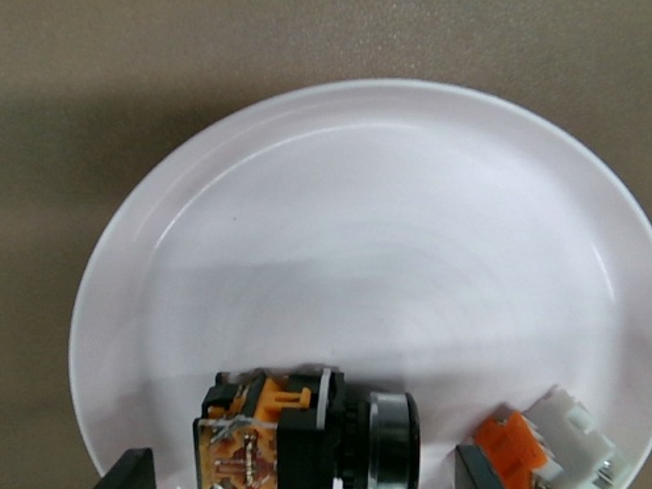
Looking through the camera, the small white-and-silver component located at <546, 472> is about 14.7 cm away.
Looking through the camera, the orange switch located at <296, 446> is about 14.4 cm away.
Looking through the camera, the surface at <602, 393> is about 16.6 cm away.
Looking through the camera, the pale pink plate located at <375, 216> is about 15.4 cm away.
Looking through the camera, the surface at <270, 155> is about 14.8 cm away.
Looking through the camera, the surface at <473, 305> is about 16.3 cm away.
